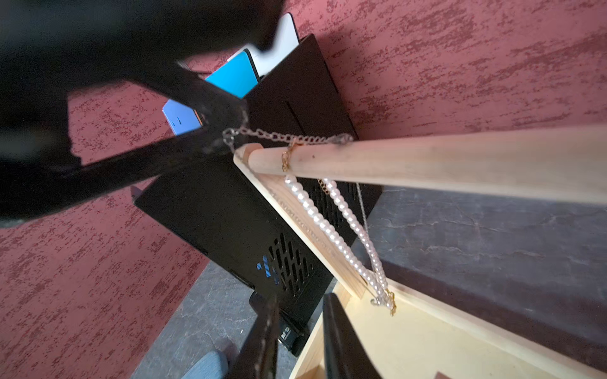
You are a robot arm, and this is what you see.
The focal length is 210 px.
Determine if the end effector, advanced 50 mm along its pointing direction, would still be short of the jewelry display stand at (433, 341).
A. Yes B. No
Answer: A
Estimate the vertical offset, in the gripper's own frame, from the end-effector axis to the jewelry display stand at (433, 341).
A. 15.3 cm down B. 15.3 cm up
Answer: A
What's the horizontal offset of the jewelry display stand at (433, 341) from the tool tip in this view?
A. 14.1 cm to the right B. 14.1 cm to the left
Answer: A
